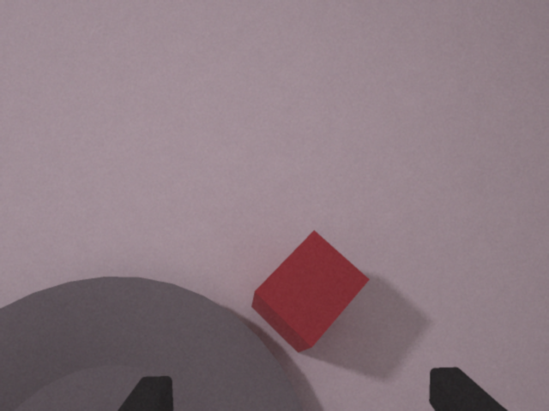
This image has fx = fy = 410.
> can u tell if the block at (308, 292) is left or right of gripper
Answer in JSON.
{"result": "right"}
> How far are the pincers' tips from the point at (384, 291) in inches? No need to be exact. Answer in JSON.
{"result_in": 6}
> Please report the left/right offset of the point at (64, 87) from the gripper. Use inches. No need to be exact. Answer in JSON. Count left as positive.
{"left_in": 6}
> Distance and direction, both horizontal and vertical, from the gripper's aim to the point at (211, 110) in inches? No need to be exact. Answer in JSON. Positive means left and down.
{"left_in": 2, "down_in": -4}
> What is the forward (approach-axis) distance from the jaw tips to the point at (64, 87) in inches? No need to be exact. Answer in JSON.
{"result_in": 8}
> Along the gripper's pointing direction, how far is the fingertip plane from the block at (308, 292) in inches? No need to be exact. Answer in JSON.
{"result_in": 4}
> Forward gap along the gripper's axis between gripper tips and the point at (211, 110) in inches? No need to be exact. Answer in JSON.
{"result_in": 8}
